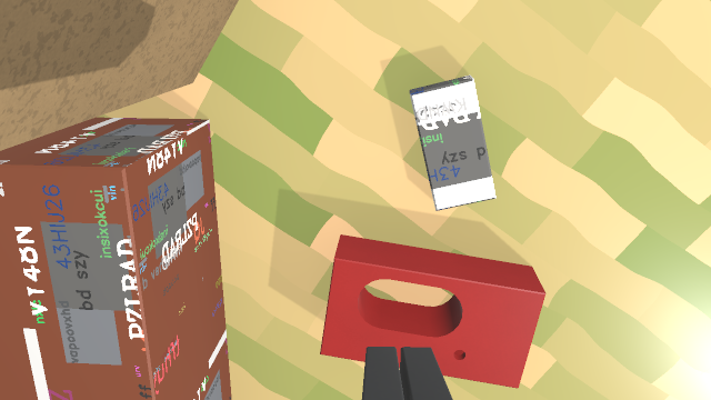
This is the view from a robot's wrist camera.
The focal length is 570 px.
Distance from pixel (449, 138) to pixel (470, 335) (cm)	8.5
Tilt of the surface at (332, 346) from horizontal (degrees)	0
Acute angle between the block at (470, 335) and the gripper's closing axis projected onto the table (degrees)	8
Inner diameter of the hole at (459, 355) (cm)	0.5
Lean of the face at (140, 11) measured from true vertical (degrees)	0
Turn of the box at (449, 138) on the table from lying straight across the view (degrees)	76
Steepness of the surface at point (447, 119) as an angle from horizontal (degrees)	0
